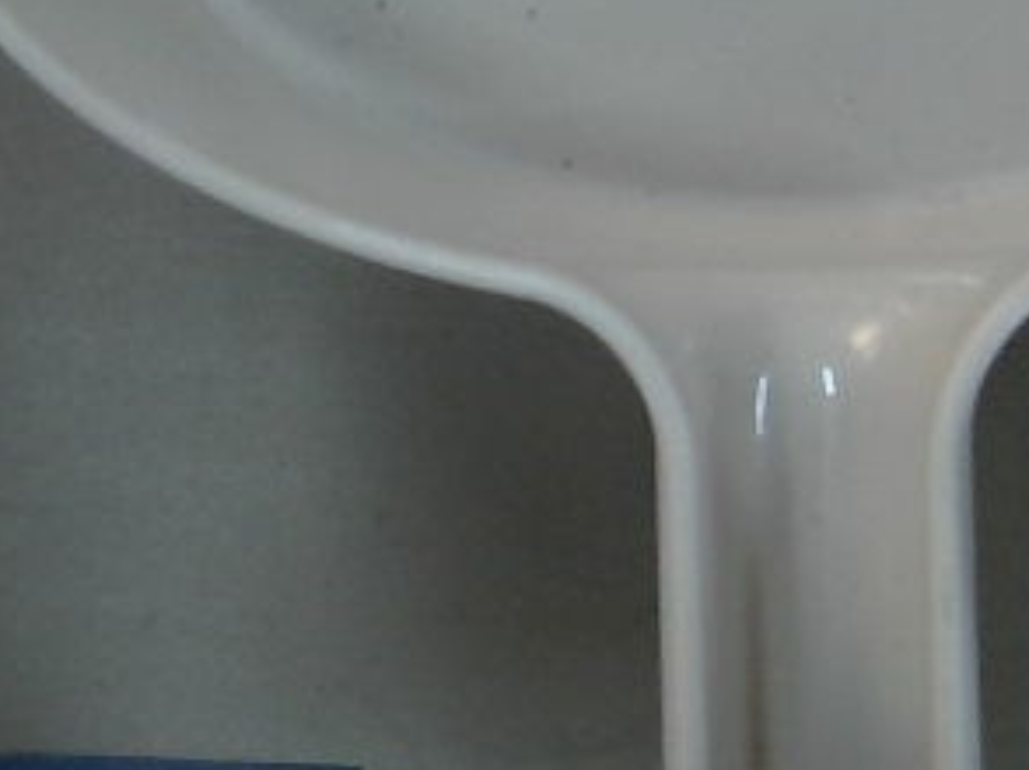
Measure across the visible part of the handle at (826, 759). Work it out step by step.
Physical size ≈ 2.9 cm
Opposite edges: (668, 760), (976, 759)
Size in pixels = √((976 - 668)² + (760 - 759)²) = 308 px
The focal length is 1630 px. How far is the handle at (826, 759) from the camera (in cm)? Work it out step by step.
Depth = focal length · physical size / size in pixels = 1630 · 2.9 / 308 = 15.3 cm
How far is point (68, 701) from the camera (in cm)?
24.7
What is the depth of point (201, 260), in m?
0.238
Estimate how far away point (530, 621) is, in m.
0.243
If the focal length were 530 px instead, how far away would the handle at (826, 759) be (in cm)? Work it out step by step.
Depth = focal length · physical size / size in pixels = 530 · 2.9 / 308 = 5.0 cm
